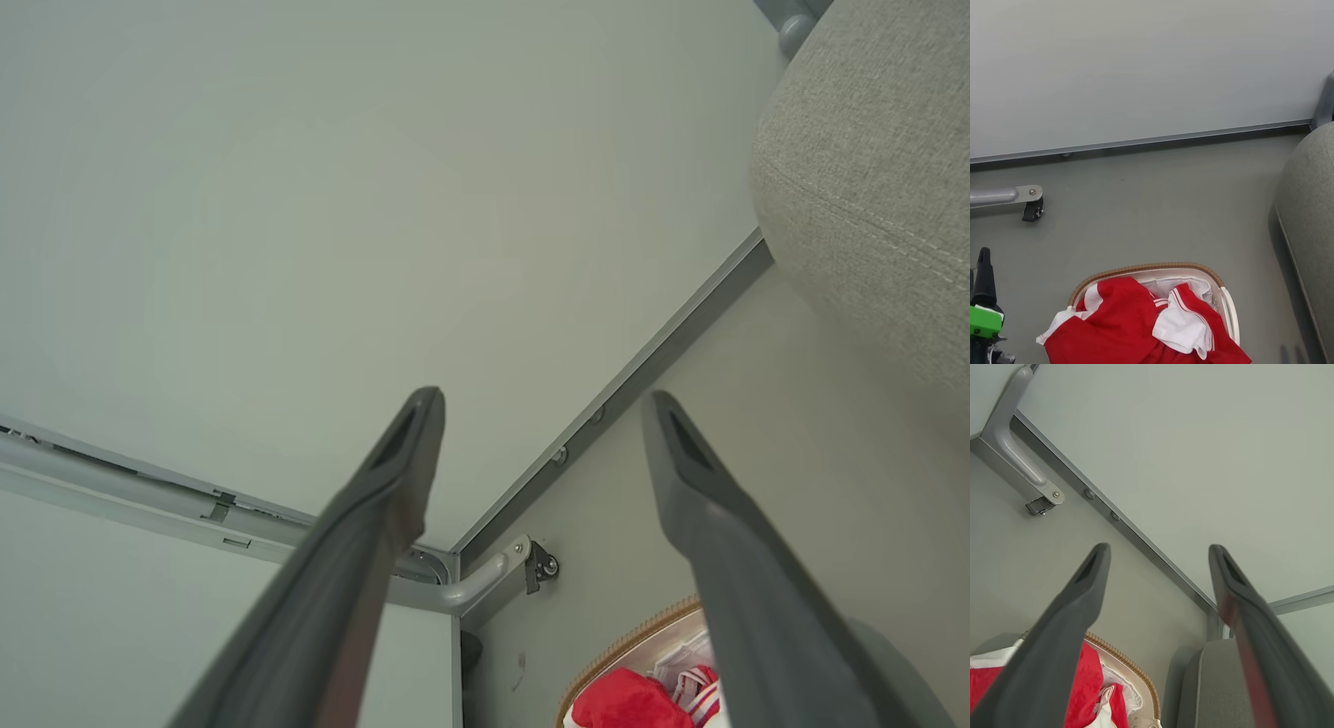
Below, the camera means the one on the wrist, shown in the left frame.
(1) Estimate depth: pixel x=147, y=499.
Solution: Approximately 0.75 m
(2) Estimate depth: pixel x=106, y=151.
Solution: Approximately 0.53 m
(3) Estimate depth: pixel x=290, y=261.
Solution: Approximately 0.61 m
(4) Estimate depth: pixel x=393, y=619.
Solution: Approximately 0.77 m
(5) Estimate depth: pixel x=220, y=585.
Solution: Approximately 0.68 m
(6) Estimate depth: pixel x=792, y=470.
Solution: Approximately 0.52 m
